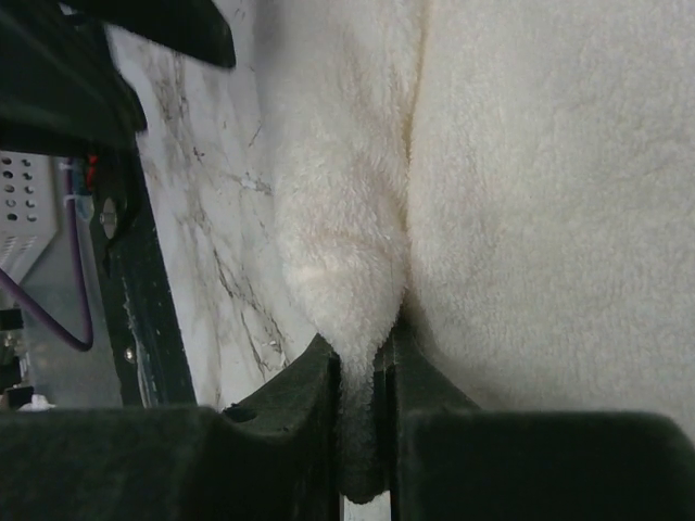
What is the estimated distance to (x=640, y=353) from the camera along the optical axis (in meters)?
0.09

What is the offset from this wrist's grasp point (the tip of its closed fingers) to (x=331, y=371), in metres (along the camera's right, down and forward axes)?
(-0.010, 0.003, -0.054)

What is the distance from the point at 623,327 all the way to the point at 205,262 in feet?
0.71

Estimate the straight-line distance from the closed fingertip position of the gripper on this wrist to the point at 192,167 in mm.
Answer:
169

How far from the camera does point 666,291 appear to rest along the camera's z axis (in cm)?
8.7

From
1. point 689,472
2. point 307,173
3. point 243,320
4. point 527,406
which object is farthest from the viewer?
point 243,320

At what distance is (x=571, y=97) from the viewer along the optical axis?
98 millimetres

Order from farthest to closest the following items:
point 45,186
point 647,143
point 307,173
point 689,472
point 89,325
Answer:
point 45,186, point 89,325, point 307,173, point 647,143, point 689,472

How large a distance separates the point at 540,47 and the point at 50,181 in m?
0.55

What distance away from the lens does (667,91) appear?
8.4 centimetres

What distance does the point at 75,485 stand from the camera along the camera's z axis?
0.03m

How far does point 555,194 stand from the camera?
102mm

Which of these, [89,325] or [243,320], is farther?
[89,325]

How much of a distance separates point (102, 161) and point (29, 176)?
0.20 metres

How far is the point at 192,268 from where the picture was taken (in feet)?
0.91

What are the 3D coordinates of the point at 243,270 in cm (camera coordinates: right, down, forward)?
(-4.9, 0.5, 23.2)

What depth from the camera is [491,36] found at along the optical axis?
11.2cm

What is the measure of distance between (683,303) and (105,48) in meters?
0.43

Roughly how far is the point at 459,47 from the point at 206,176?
0.568 feet

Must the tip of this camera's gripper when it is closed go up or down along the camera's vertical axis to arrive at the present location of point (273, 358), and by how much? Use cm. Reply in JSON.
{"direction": "down", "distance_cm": 2.5}

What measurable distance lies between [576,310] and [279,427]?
0.08m

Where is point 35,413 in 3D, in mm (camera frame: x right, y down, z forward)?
(-22, 11, 36)

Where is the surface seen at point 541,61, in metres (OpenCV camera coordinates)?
(0.044, -0.045, 0.103)

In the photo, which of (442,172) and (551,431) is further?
(442,172)

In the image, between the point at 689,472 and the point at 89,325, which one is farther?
the point at 89,325

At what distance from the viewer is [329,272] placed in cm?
12.2

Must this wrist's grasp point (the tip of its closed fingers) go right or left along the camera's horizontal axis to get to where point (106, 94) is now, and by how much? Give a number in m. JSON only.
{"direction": "left", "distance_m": 0.055}
